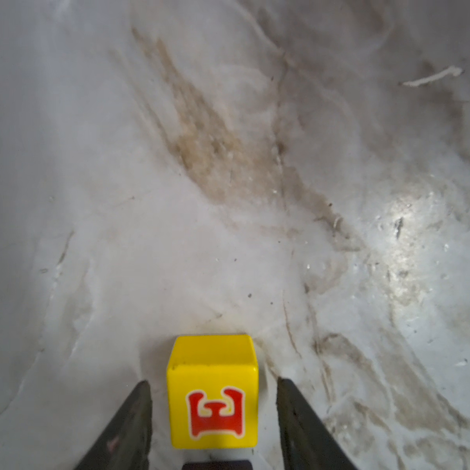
(1) How much should the hand move in the plane normal to the approach direction to point right at the block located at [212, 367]? In centimetres, please.
Solution: left by 0.1; up by 1.9
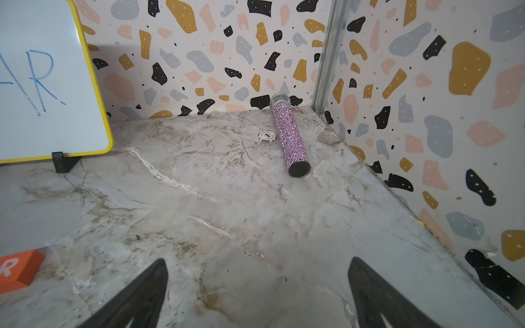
(2) How much should the hand move in the plane normal to the approach direction to point right at the whiteboard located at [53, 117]? In centimetres, please.
Solution: left by 31.6; up by 2.0
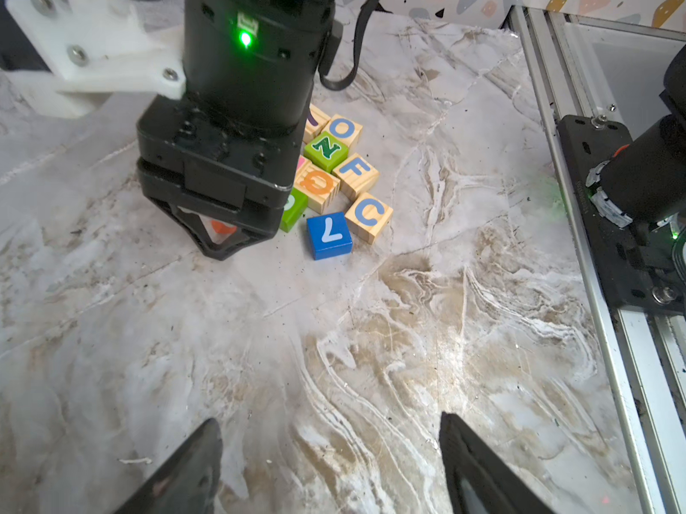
(3) How much should the hand move in the plane normal to the approach direction to point right at the wood block located at [357, 174]? In centimetres, please.
Solution: right by 2.0; up by 4.3
